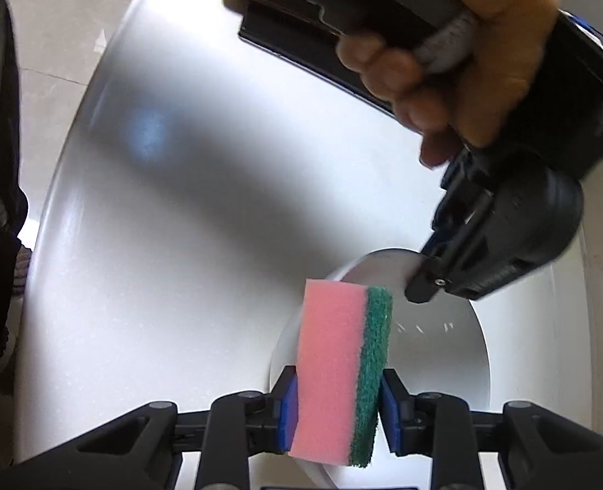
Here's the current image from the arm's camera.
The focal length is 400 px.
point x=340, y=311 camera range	13.0 cm
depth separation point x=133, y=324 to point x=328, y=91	14.2 cm
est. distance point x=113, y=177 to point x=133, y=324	9.9 cm
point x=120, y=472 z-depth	5.9 cm
